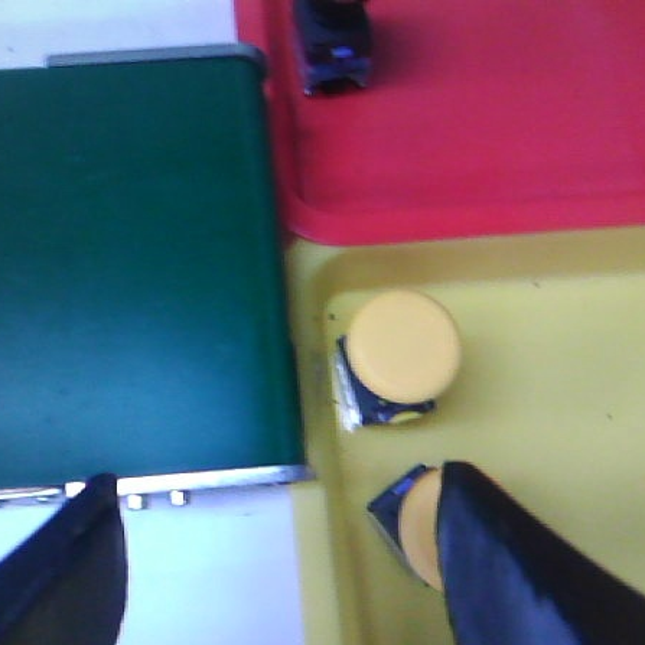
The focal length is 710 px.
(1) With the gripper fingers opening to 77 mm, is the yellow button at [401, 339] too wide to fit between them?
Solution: No.
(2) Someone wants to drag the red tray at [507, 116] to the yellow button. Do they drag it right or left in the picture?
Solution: left
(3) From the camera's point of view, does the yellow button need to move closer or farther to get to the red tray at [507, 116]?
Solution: farther
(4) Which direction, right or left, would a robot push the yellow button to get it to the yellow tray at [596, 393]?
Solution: right
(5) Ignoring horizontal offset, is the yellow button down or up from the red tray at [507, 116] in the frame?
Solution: down
